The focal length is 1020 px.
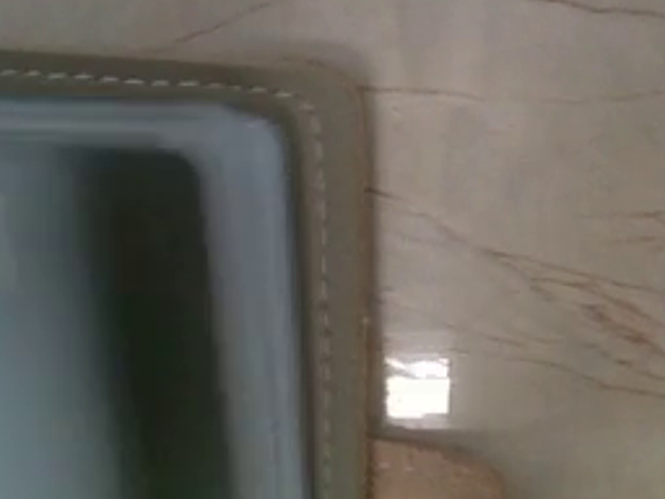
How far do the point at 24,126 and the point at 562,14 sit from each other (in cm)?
5.7

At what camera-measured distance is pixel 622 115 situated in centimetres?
9.3

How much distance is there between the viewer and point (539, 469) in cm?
10.7

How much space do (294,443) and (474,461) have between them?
0.065 feet

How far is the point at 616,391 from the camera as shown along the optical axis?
101 mm

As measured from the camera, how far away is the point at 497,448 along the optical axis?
108 mm

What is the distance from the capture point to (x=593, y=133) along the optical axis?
9.4 centimetres

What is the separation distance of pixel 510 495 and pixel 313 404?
0.024m

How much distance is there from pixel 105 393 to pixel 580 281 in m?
0.055

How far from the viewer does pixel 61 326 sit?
0.118 metres

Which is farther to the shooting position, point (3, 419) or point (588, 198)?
point (3, 419)

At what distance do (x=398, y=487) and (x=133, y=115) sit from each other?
49 millimetres

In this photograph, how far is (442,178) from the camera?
0.101 m

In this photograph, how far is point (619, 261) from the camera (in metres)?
0.097

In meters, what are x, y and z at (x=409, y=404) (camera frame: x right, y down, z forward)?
(0.009, 0.017, 0.111)

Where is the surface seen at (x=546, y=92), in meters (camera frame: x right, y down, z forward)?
(0.020, -0.015, 0.095)

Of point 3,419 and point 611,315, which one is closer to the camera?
point 611,315

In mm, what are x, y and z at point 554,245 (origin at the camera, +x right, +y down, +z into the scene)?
(22, 0, 99)

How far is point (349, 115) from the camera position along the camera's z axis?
0.336ft
